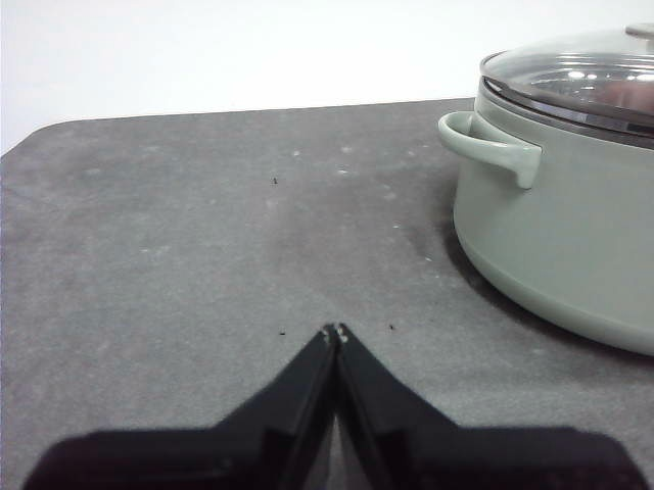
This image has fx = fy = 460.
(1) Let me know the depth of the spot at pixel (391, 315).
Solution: I'd say 32.2 centimetres.
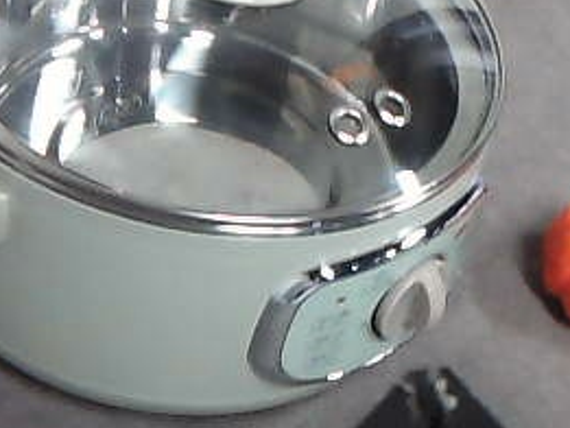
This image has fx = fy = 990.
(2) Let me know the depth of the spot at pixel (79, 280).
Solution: I'd say 36.4 centimetres.
